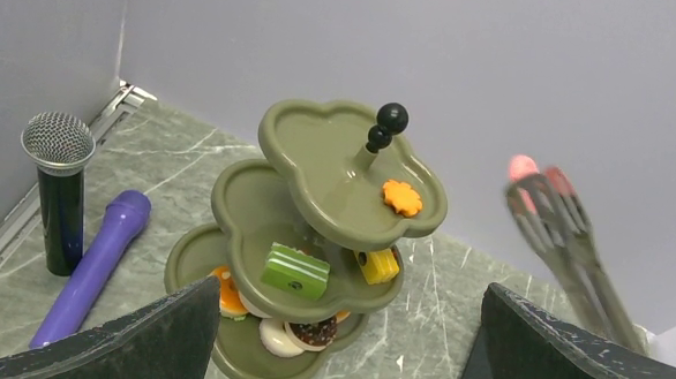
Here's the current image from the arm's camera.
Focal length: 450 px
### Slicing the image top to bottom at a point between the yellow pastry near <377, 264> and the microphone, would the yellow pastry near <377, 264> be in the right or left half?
right

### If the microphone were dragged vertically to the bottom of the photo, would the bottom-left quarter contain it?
yes

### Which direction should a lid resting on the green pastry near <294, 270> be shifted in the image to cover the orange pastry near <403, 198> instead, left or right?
right

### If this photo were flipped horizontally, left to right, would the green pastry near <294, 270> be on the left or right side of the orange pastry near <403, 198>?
right

